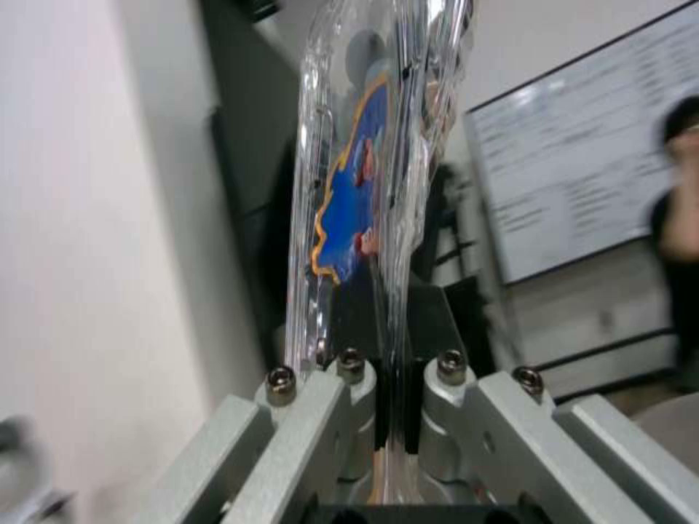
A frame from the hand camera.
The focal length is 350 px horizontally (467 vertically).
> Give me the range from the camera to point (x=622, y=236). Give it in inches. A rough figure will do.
I'd estimate 85 in.
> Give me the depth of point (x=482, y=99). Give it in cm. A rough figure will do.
Its depth is about 229 cm.
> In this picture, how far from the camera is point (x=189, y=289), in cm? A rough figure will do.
It's roughly 79 cm from the lens.
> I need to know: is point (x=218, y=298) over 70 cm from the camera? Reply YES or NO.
YES
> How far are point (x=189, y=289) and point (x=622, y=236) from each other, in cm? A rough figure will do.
Roughly 245 cm.
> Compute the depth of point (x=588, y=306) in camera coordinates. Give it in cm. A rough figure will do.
That's 251 cm.
